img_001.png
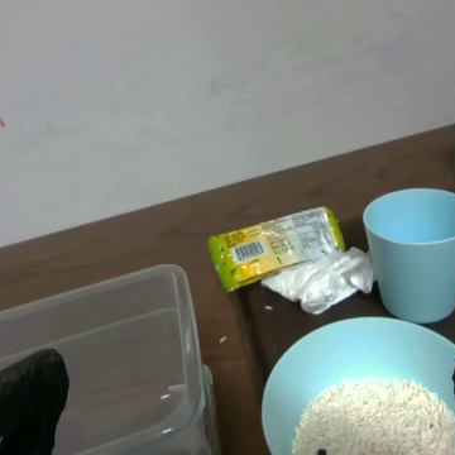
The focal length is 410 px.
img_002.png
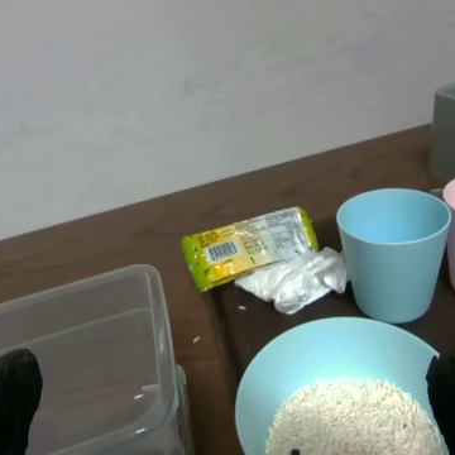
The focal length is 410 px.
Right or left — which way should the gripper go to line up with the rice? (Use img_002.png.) right
